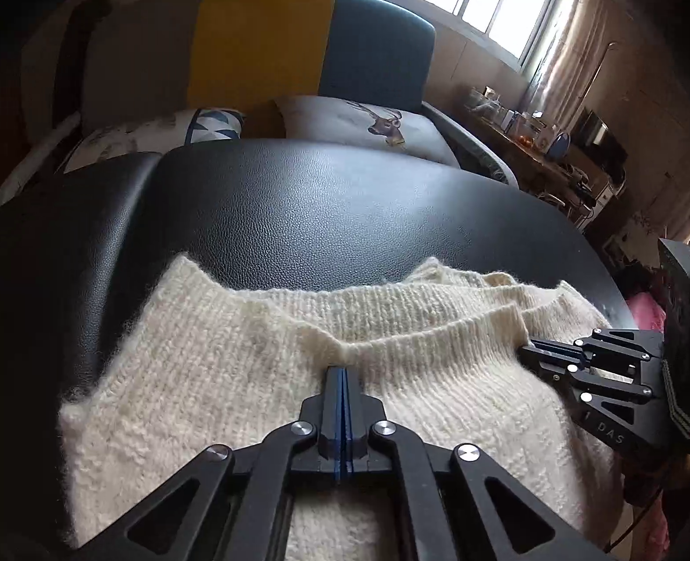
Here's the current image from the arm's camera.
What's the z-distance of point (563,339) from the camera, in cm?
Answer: Roughly 17.0 cm from the viewpoint.
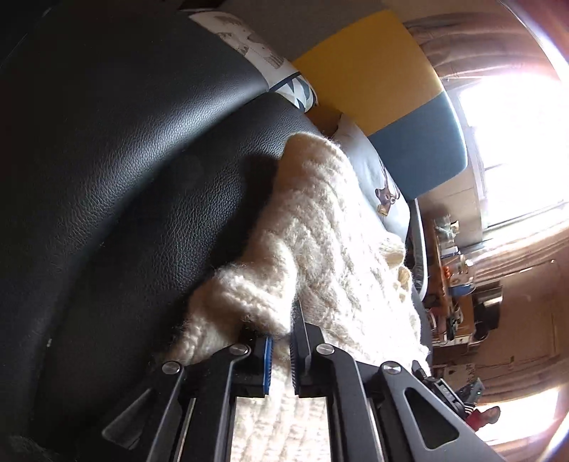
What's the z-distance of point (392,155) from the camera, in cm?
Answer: Roughly 70.4 cm from the viewpoint.
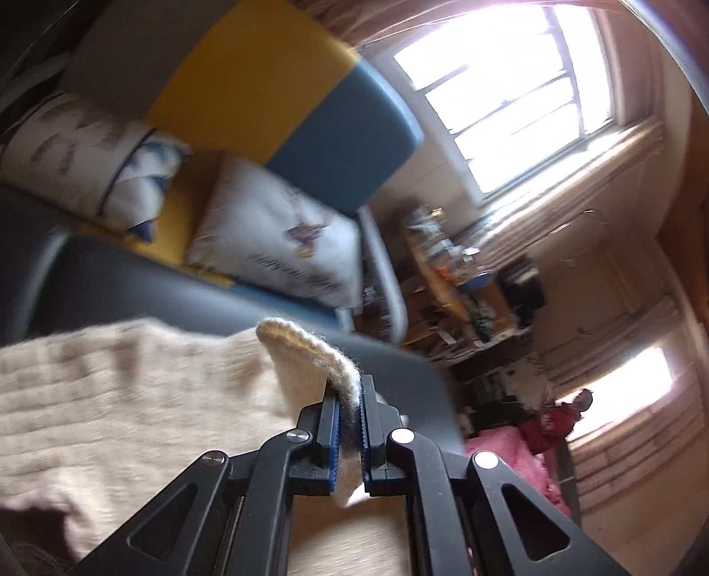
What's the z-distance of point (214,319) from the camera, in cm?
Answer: Roughly 29.4 cm from the viewpoint.
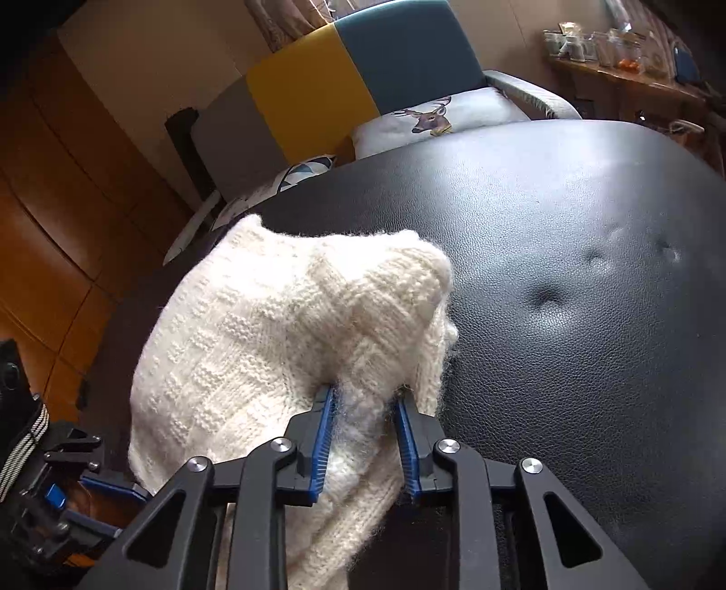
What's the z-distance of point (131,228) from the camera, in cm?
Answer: Roughly 104.6 cm from the viewpoint.
